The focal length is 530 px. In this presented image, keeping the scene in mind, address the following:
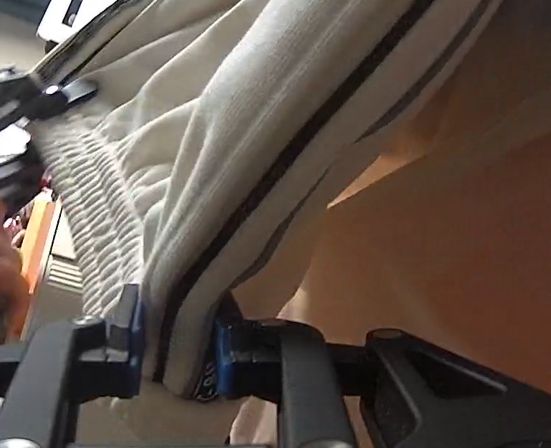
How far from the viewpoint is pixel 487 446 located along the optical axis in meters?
0.061

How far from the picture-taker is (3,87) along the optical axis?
0.938 ft

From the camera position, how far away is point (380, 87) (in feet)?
0.317

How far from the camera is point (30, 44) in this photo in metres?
1.780

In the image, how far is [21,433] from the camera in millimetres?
59

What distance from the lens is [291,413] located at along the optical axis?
0.071 m

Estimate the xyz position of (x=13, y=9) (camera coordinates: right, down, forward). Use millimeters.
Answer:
(-982, -820, 1750)

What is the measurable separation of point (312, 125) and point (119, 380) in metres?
0.060

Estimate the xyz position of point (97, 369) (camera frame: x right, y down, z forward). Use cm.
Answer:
(-3.1, 2.7, 9.0)

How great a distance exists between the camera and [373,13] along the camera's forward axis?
0.090 meters

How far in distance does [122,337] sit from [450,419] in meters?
0.062

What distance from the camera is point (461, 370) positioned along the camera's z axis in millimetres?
85

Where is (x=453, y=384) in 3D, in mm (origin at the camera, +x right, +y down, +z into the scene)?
(31, 28, 86)

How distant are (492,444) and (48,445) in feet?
0.183

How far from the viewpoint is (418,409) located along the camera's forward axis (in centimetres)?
7.1
